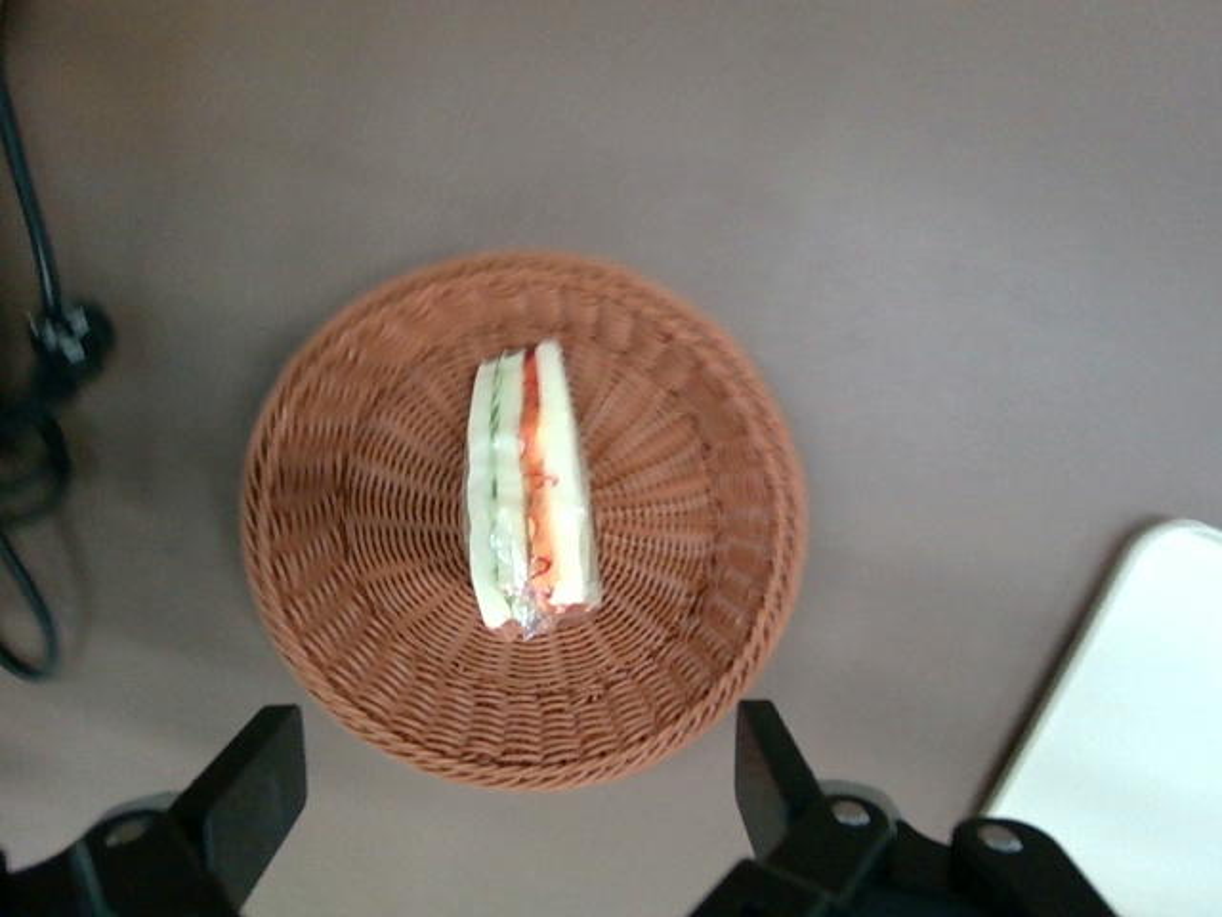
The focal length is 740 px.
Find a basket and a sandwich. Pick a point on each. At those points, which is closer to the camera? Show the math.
Basket: at (365, 554), depth ~ 42.8 cm
Sandwich: at (531, 488), depth ~ 35.0 cm
Depths: 35.0 < 42.8
Closer to the camera: sandwich
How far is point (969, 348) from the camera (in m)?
0.426
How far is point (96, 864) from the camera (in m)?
0.095
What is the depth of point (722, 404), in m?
0.385
